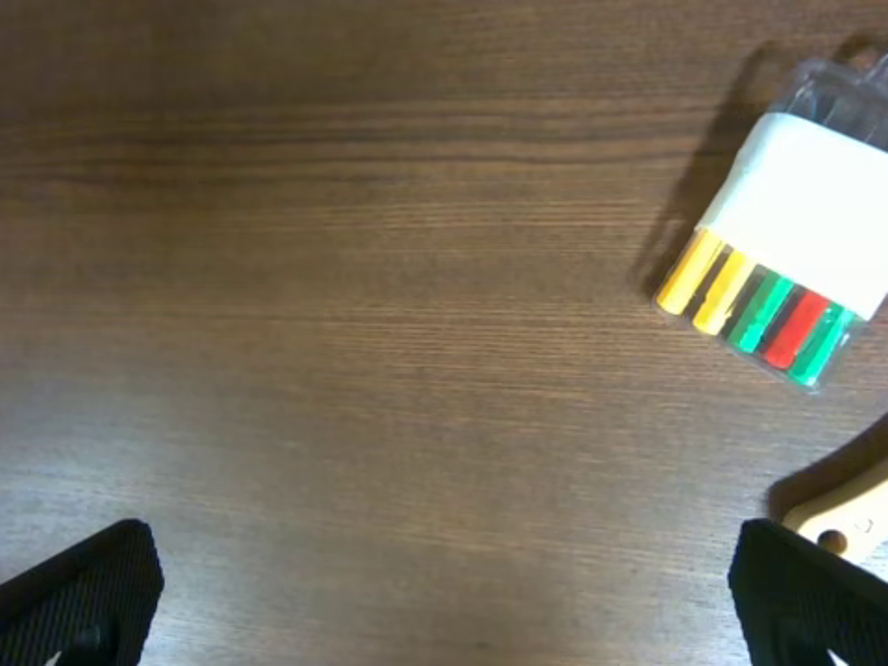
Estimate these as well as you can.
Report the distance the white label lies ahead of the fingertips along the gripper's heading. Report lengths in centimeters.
about 15.2cm
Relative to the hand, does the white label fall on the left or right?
right
